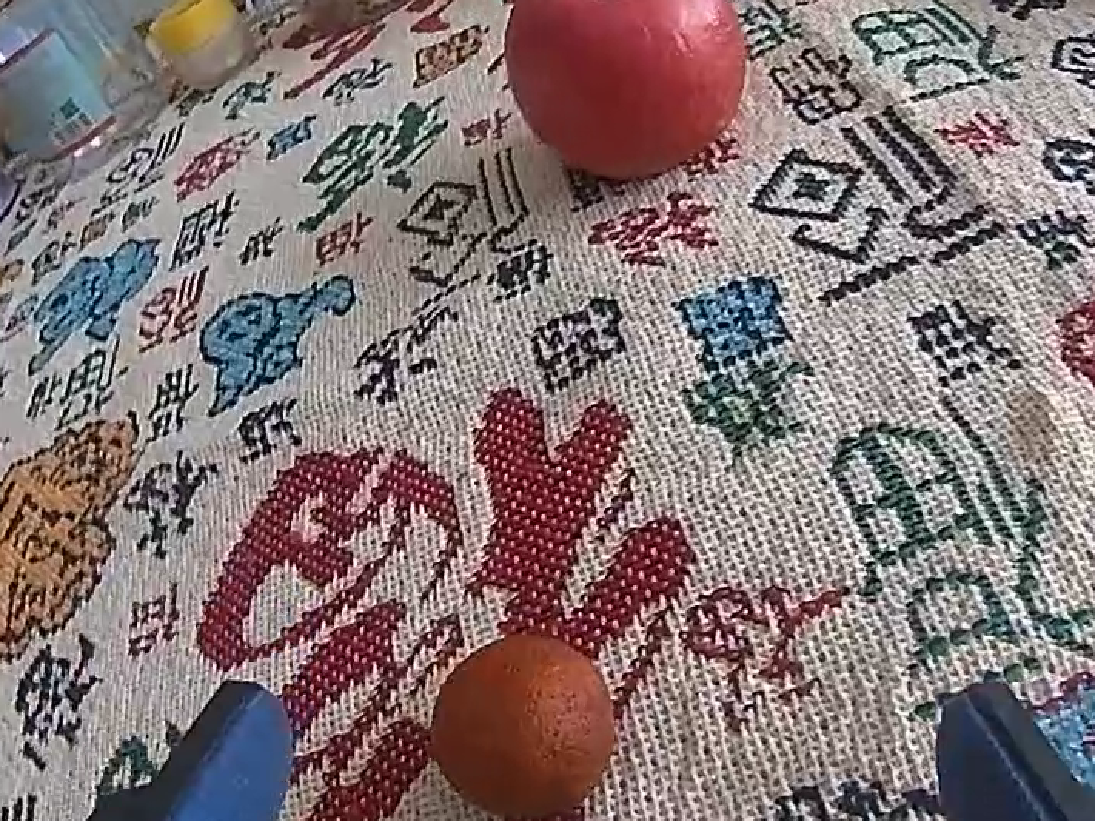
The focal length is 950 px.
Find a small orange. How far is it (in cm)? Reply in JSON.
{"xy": [525, 709], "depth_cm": 15.0}
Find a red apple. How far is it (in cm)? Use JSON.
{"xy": [619, 48], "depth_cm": 23.1}
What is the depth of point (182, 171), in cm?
40.4
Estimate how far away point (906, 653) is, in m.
0.156
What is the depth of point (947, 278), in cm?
20.4
